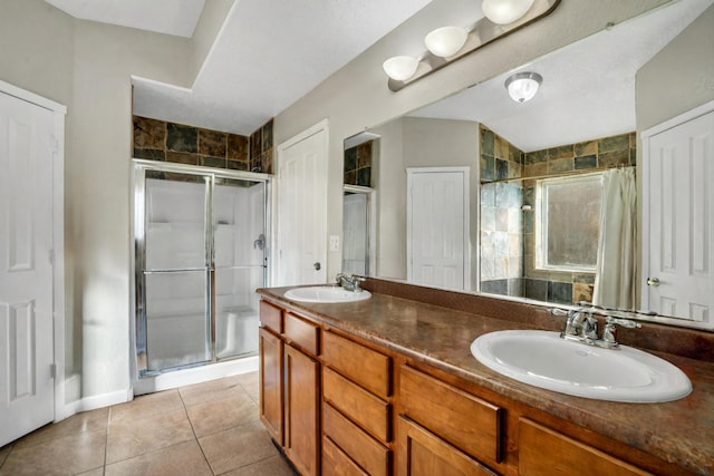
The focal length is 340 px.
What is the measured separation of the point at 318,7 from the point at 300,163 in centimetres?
124

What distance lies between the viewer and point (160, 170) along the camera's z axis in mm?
2715

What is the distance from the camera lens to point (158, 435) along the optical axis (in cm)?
206

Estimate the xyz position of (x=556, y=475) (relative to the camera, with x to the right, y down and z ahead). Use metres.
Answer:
(0.38, 0.45, 0.65)

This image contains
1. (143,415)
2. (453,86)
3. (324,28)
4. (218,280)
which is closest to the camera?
(453,86)

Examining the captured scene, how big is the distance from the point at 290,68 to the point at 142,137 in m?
1.91

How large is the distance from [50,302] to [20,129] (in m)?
1.05

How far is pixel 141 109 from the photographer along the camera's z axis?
3.12m

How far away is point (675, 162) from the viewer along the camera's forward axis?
95 centimetres

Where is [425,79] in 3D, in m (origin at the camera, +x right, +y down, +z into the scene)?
(0.34, -0.78, 1.68)

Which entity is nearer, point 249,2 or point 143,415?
point 249,2

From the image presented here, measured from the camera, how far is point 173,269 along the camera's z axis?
2.88 meters

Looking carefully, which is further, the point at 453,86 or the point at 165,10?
the point at 165,10

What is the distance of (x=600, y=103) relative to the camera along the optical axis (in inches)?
44.3

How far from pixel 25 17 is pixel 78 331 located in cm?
199

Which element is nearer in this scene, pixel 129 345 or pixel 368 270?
pixel 368 270

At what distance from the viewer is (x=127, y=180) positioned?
251cm

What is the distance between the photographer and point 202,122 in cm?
343

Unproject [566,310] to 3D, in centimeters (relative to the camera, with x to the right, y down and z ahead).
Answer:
(67, 23, 110)

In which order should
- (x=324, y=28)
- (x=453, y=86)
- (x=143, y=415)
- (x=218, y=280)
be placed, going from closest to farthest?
(x=453, y=86) → (x=324, y=28) → (x=143, y=415) → (x=218, y=280)

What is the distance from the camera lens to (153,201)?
2783 millimetres

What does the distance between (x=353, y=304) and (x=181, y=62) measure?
8.05 feet

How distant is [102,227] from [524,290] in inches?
106
